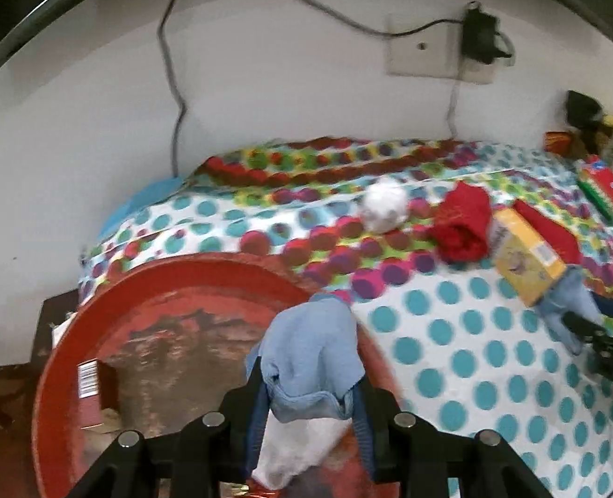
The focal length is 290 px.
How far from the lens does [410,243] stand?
10.92 inches

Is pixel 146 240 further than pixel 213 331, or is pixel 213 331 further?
pixel 146 240

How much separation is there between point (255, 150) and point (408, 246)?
224mm

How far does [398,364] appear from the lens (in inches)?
7.93

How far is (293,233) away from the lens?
29.3cm

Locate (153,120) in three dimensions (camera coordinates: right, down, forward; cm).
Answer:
(-19.0, -16.9, 29.9)

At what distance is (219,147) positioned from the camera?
35.2 centimetres

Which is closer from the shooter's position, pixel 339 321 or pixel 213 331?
pixel 339 321

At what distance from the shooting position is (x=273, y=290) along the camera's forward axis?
0.236 metres

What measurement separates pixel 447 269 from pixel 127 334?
0.323m

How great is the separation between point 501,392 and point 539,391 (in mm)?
44

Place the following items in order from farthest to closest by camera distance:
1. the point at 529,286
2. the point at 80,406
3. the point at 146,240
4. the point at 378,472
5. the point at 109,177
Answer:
the point at 109,177 > the point at 146,240 > the point at 529,286 > the point at 80,406 > the point at 378,472

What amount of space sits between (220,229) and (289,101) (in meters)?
0.181

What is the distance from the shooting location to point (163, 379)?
0.206 m

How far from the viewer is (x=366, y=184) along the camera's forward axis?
33.9 centimetres

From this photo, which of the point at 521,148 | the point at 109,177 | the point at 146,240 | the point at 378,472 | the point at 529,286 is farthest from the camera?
the point at 521,148

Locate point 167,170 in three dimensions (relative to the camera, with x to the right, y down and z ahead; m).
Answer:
(-0.191, -0.114, 0.354)

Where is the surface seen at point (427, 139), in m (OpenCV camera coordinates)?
(0.182, -0.172, 0.390)

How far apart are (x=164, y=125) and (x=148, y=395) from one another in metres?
0.309

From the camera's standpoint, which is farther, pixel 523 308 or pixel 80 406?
pixel 523 308

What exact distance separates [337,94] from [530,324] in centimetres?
33.9

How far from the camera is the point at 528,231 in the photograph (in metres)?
0.212

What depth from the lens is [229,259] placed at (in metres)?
0.234
